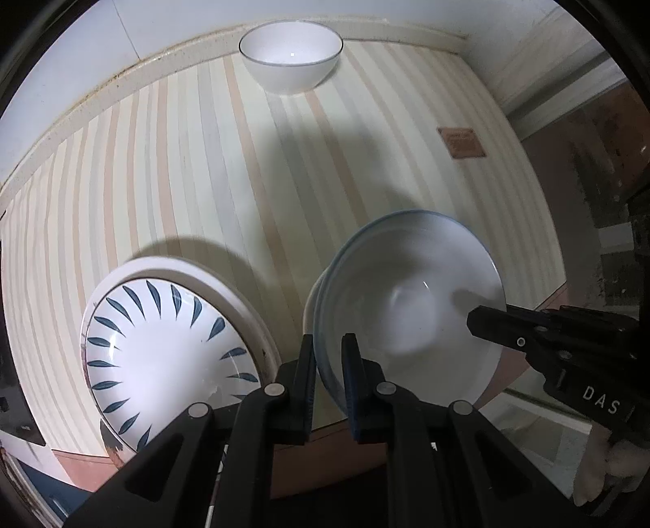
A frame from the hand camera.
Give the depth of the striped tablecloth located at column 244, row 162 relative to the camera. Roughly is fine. 21 cm
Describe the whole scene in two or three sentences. A black gripper reaches over a round table covered with a striped, cream-coloured cloth. Near it are a large plain white bowl and a white dish decorated with dark blue leaf shapes, while a smaller white bowl sits at the far edge. A small brown patch is visible on the cloth towards the right.
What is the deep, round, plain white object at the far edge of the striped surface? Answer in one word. Bowl
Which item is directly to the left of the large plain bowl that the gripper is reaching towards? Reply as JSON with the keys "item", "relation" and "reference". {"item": "dish with blue leaf marks", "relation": "left of", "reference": "large plain bowl"}
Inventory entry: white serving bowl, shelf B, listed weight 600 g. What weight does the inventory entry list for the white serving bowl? The listed weight is 600 g.
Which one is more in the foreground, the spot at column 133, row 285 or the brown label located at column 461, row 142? the spot at column 133, row 285
